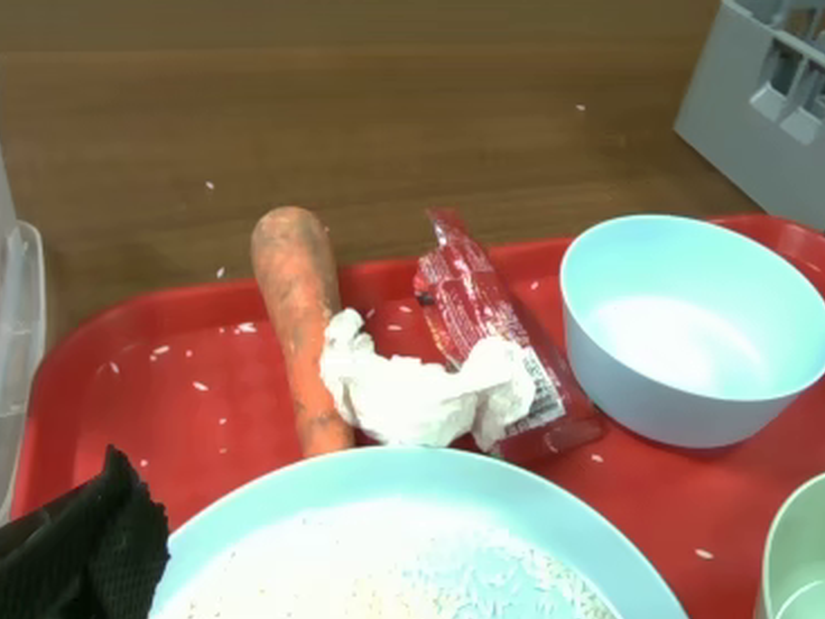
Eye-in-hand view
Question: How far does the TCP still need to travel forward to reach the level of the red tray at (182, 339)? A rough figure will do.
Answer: Approximately 20 centimeters

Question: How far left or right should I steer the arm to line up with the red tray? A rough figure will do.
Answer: Left by 14 centimeters

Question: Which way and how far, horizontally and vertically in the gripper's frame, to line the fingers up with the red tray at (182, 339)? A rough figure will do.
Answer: Left by 14 centimeters, down by 10 centimeters

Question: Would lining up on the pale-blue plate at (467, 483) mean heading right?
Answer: No

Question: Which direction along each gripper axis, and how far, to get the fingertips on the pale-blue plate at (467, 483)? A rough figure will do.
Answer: Left by 1 centimeter, down by 12 centimeters, forward by 13 centimeters

